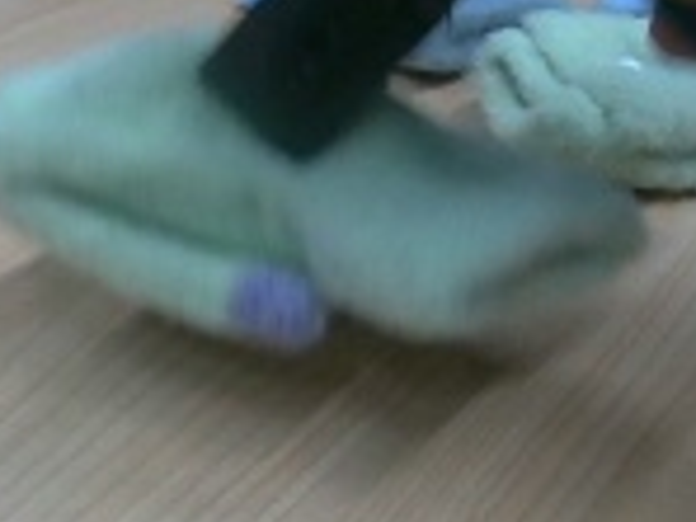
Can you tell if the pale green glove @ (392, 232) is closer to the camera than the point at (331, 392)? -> Yes.
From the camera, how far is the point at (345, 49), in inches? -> 5.9 inches or so.
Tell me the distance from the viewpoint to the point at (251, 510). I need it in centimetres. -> Looks like 17.1 centimetres.
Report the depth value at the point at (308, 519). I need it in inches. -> Maybe 6.7 inches.
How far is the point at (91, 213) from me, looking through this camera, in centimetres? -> Close to 17.9 centimetres.
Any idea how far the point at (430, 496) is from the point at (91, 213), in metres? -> 0.076 metres or so.
